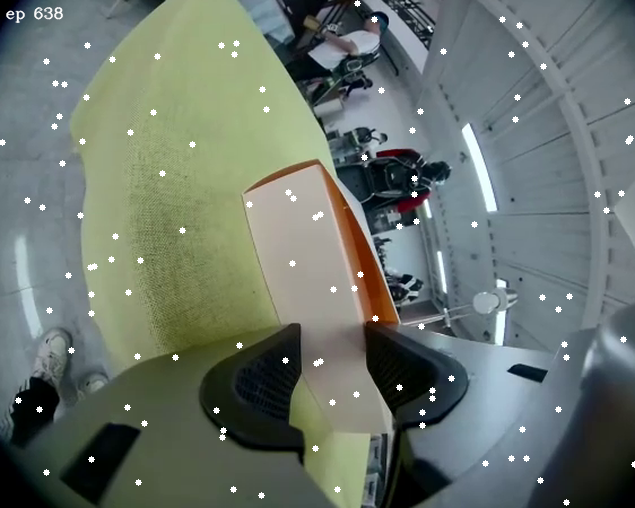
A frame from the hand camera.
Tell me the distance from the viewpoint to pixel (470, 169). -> 2.0 m
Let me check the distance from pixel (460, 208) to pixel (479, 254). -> 1.0 m
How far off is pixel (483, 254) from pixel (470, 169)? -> 1.6 m
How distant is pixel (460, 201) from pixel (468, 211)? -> 0.3 m
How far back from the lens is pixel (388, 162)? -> 1.1 m
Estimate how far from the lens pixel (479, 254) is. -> 2.5 m
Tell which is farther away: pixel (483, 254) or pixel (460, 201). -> pixel (460, 201)
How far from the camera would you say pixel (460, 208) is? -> 2.8 m
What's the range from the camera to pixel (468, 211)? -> 2.5 m
